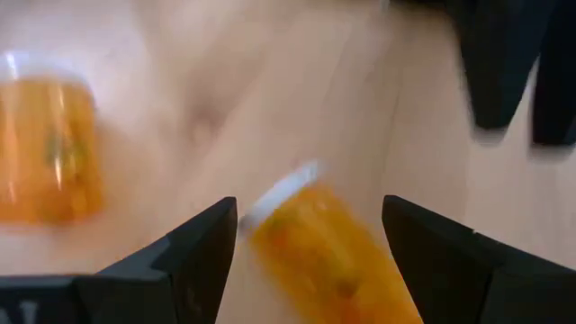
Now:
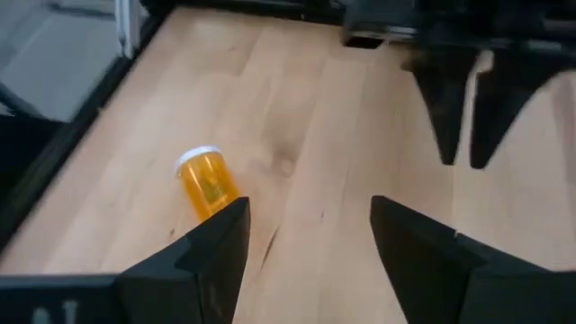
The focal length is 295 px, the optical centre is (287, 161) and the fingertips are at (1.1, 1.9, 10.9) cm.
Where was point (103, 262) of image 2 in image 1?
out of view
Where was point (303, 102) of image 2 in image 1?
[253, 50]
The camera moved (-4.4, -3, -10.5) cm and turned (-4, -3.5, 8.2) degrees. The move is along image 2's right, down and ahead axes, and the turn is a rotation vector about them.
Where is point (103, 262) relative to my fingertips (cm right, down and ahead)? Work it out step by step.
Match in image 1: out of view, so can't triangulate
Depth ≈ 25.7 cm
Right of the camera ≈ -16.3 cm
Down from the camera ≈ 8.9 cm
From the fingertips = (right, down, depth) - fingertips = (-16.3, 8.9, 25.7) - (1.1, 1.9, 10.9) = (-17.4, 7.0, 14.8) cm
Would the fingertips close on that exact spot? no
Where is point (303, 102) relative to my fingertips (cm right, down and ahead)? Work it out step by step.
Match in image 1: (253, 50)
Lens distortion: small
Without the rotation = (253, 50) rotated by (4, 3.5, -8.2) degrees = (253, 32)
Disparity in y = 32 - 102 = -70 px
Pixels from centre = 32 - 161 = -129 px
Depth = (focal length * move down - pixels from centre * move ahead) / disparity = (295 * (-3) - (-129) * (-10.5)) / (-70) = (-885 - 1354.5) / (-70) = -2239.5 / (-70) = 32.0 cm
Right of the camera = (x - centre x) * depth / focal length = (303 - 287) * 32.0 / 295 = 1.7 cm
Down from the camera = (y - centre y) * depth / focal length = (102 - 161) * 32.0 / 295 = -6.4 cm
From the fingertips = (right, down, depth) - fingertips = (1.7, -6.4, 32.0) - (1.1, 1.9, 10.9) = (0.6, -8.3, 21.1) cm
Would the fingertips close on that exact spot? no
